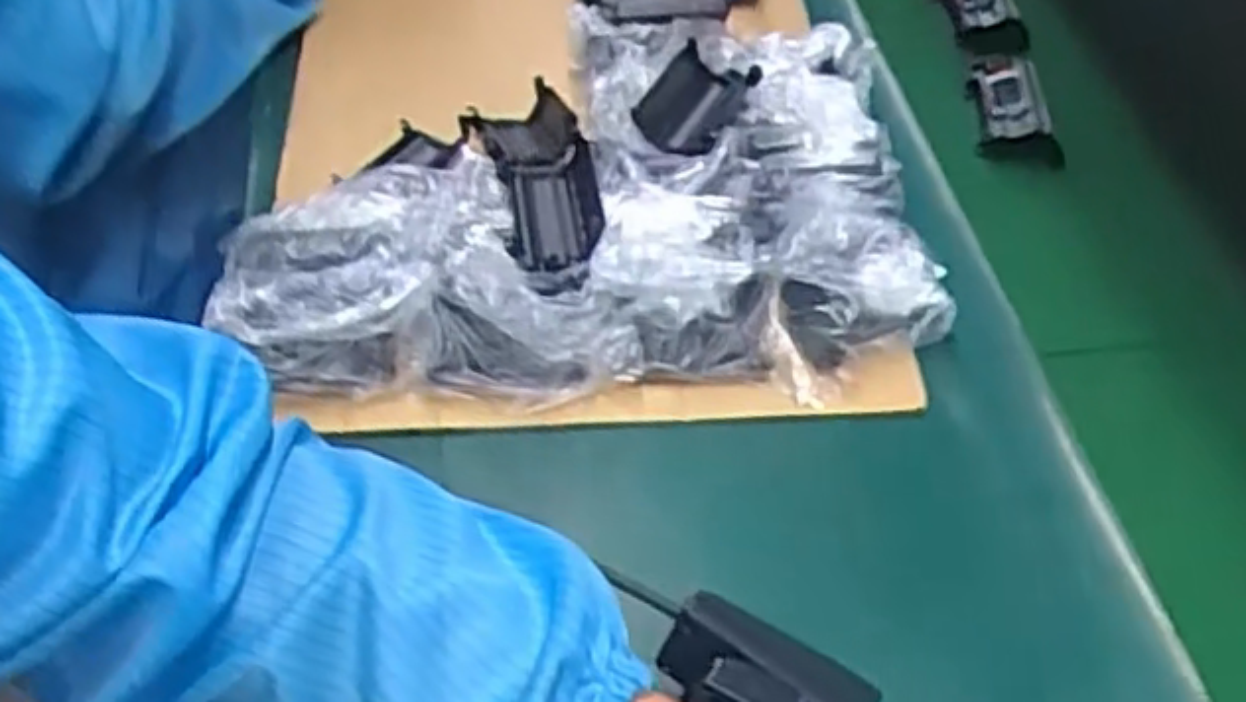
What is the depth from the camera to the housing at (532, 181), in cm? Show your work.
Edge pixels: (474, 109), (546, 294)
Physical span parallel to the image plane: about 9.7 cm
Apparent span = sqrt((546 - 474)^2 + (294 - 109)^2) = 199 px
Focal length: about 1220 px
Distance from the camera = focal length * physical span / apparent span = 1220 * 9.7 / 199 = 59.5 cm
